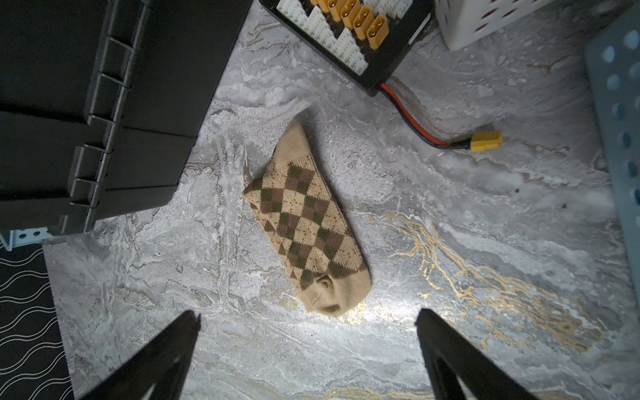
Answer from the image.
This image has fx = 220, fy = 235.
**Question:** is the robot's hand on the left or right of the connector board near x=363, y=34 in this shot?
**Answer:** left

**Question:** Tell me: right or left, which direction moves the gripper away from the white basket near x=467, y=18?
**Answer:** left

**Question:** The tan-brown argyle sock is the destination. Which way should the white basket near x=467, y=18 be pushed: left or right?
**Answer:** left

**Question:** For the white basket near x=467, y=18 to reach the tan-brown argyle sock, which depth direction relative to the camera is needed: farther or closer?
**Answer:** farther

